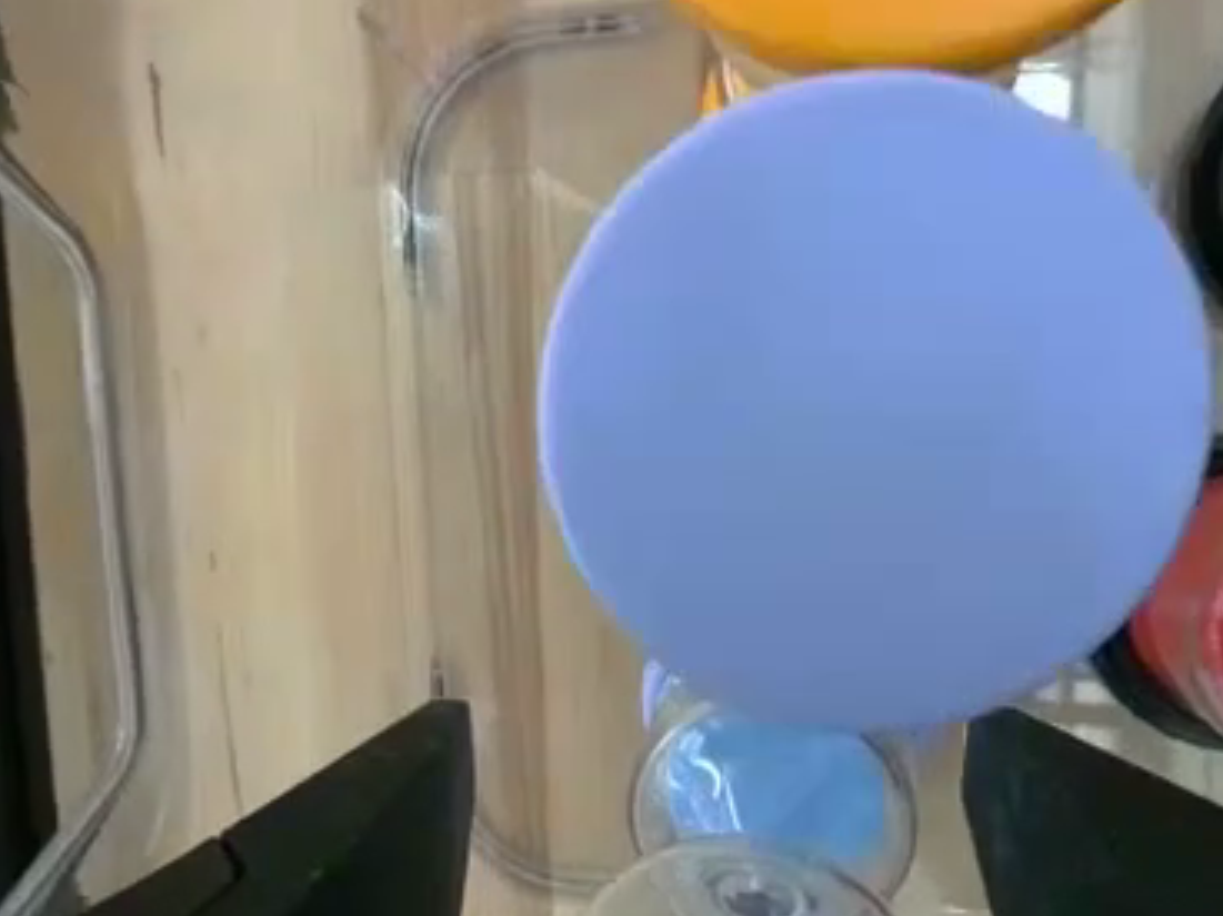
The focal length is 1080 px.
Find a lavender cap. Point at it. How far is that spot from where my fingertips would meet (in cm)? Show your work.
Where the fingertips would meet: pixel (724, 774), depth ≈ 11.0 cm
Lavender cap: pixel (874, 398), depth ≈ 6.7 cm
Ahead = object depth - fingertip depth = 6.7 - 11.0 = -4.3 cm
Right of the fingertips ≈ 0.5 cm
Down from the fingertips ≈ -3.1 cm
Distance = √(ahead² + right² + down²) = √((-4.3)² + 0.5² + (-3.1)²) = 5.3 cm
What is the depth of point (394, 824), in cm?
8.1
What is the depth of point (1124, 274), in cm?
6.3
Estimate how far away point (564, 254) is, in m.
0.17
